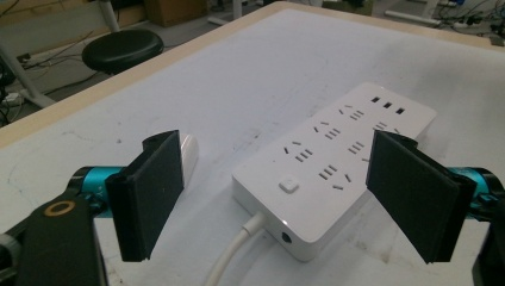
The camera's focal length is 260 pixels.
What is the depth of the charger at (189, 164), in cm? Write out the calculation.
Actual span ≈ 4.3 cm
Opposite edges: (189, 135), (189, 180)
Apparent span = 180 - 135 = 45 px
Distance from the camera = focal length * actual span / apparent span = 260 * 4.3 / 45 = 24.8 cm
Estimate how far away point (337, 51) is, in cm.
44.4
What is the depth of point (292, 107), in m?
0.32
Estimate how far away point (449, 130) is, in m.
0.29
